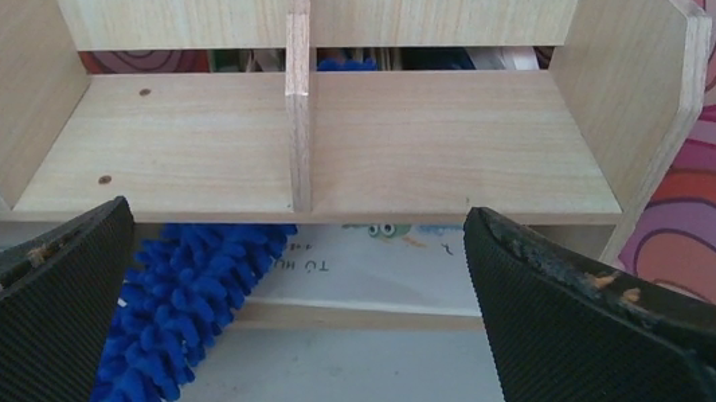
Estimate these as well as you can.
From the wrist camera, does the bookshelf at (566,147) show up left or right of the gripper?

Right, no doubt.

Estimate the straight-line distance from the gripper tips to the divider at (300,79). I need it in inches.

Looks like 4.8 inches.

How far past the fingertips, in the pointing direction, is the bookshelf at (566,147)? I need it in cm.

14.4 centimeters more.

